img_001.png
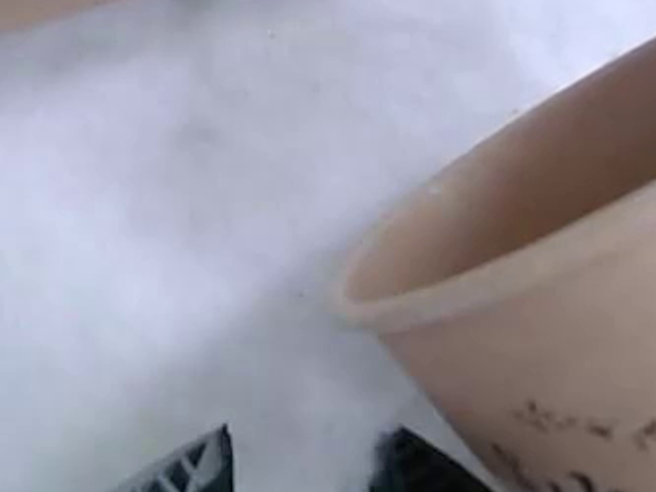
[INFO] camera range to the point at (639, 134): 5.4 inches.
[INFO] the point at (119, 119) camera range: 6.1 inches.
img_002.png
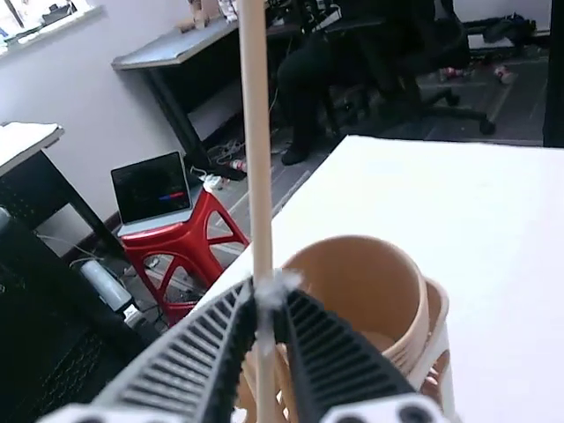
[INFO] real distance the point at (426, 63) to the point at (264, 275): 65.8 inches.
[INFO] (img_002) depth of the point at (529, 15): 80.7 inches.
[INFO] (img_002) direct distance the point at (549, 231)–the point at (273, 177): 65.7 inches.
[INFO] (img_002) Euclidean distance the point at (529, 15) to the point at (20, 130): 96.0 inches.
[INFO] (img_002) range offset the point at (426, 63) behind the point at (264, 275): 57.1 inches.
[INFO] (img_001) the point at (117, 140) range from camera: 6.1 inches.
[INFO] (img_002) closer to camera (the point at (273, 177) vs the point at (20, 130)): The point at (20, 130).
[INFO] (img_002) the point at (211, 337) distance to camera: 3.9 inches.
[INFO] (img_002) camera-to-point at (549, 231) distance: 15.2 inches.
